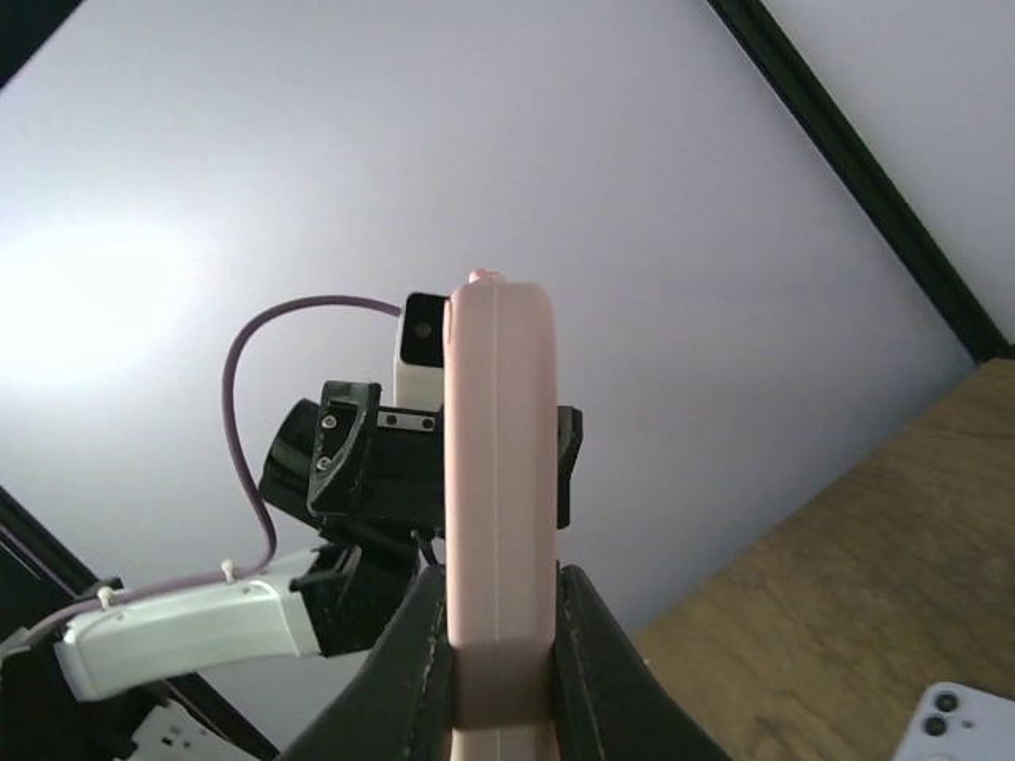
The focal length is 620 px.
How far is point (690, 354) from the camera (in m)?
0.724
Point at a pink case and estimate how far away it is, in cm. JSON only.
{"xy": [498, 324], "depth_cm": 6.9}
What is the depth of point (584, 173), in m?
0.690
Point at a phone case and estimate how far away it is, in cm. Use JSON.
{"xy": [977, 728], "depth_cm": 38.1}
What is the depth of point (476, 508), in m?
0.065
